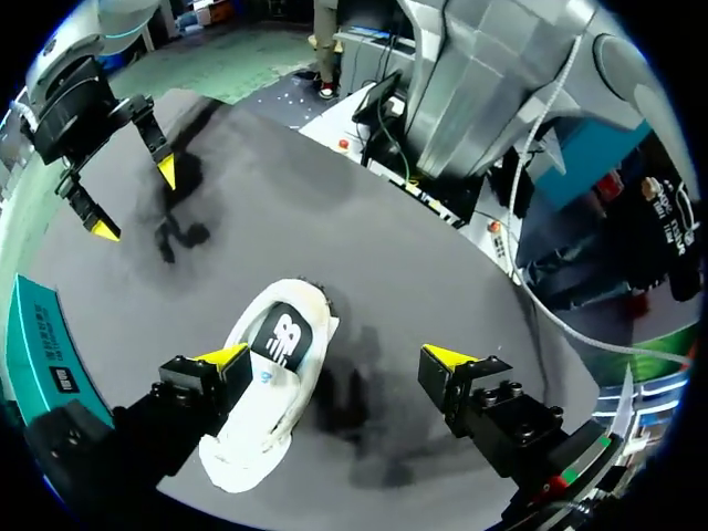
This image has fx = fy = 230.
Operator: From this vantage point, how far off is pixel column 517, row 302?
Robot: 33.7 cm
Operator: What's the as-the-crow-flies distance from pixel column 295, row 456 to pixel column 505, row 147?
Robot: 82.6 cm
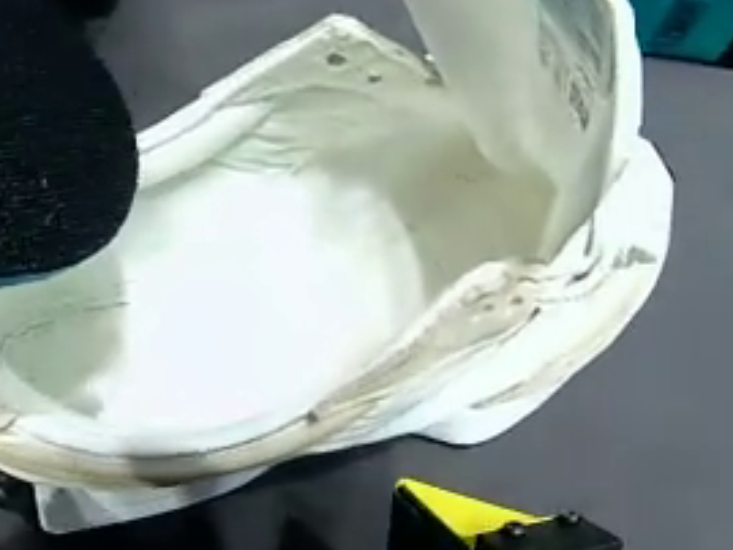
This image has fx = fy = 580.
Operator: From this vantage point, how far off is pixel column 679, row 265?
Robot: 29.0 cm
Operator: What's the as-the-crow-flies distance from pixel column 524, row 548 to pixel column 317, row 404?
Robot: 5.3 cm
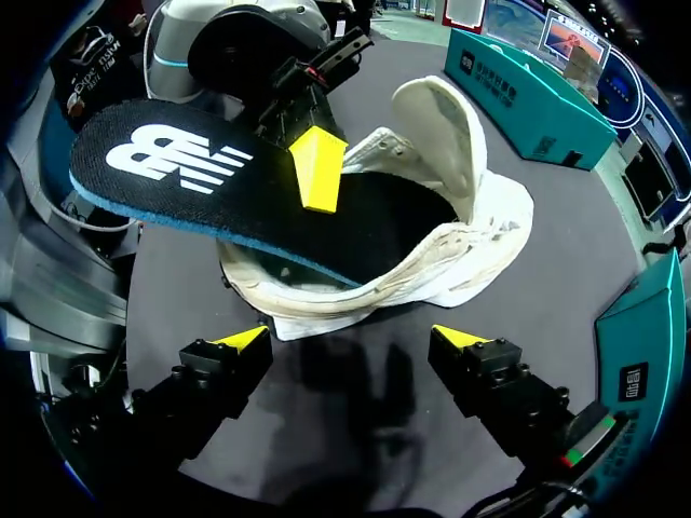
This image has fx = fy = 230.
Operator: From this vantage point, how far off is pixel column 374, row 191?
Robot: 14.6 cm
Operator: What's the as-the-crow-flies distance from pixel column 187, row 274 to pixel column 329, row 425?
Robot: 21.7 cm
